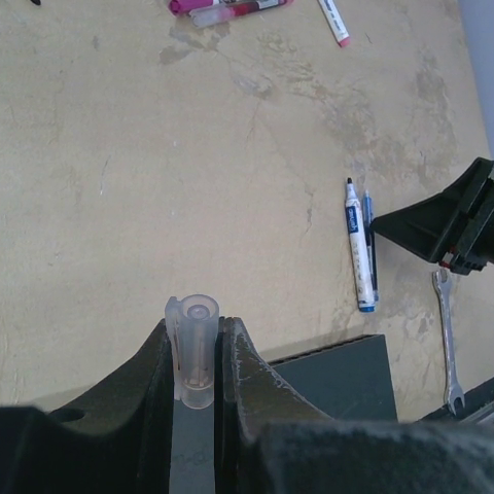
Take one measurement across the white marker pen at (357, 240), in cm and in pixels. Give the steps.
Real size ≈ 13.8 cm
Edges: (349, 178), (367, 312)
Apparent size = √((367 - 349)² + (312 - 178)²) = 135 px
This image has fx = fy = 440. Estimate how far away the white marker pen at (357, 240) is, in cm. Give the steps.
Distance = focal length · real size / apparent size = 440 · 13.8 / 135 = 45.0 cm
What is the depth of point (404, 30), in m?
0.593
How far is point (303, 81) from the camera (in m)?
0.451
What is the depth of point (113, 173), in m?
0.316
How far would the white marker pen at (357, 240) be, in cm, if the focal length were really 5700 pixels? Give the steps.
Distance = focal length · real size / apparent size = 5700 · 13.8 / 135 = 582.7 cm
